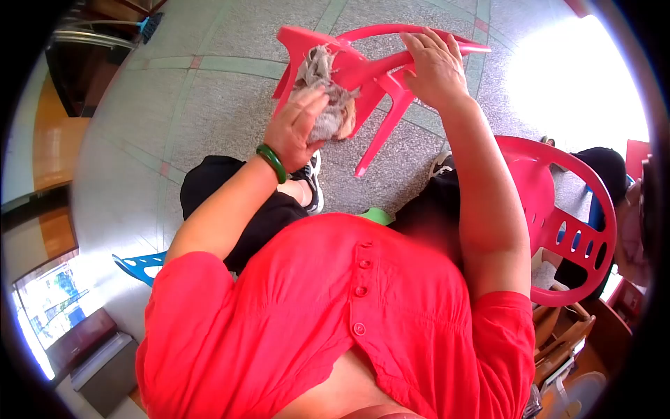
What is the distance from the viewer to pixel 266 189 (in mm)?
342

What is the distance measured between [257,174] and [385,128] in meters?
0.34

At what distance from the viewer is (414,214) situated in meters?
0.40

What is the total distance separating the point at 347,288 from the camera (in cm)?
20.6

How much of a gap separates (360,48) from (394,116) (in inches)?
16.24

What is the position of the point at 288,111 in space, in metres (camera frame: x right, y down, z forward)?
(-0.060, -0.148, 0.297)

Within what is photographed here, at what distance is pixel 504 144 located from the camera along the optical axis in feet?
1.50

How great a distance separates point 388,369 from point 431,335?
0.05 meters

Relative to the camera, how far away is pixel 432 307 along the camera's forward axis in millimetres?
182

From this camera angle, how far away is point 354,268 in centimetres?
23.0

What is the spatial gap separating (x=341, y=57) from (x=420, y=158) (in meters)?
0.51

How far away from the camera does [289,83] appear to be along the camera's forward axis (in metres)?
0.34

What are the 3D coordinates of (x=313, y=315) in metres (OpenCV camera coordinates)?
(-0.013, 0.095, 0.177)

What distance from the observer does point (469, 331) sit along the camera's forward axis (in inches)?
5.85

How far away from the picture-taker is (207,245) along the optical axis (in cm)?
26.6

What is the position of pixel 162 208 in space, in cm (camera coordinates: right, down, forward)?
(-93.6, -0.6, 94.7)

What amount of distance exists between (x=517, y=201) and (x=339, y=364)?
0.27 meters
